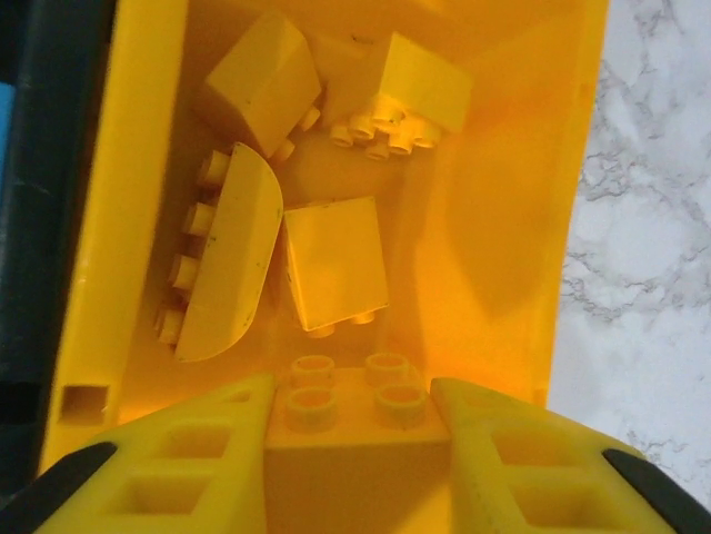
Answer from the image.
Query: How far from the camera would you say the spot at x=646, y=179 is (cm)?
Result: Looks like 27.2 centimetres.
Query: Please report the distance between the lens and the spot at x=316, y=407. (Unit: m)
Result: That's 0.079 metres.
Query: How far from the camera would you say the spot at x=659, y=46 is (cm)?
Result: About 26.7 centimetres from the camera.
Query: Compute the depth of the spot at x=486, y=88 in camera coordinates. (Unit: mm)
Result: It's roughly 144 millimetres from the lens.
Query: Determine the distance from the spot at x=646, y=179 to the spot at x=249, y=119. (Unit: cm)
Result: I get 26.0 centimetres.
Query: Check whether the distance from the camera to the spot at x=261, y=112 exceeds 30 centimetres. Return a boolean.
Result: False
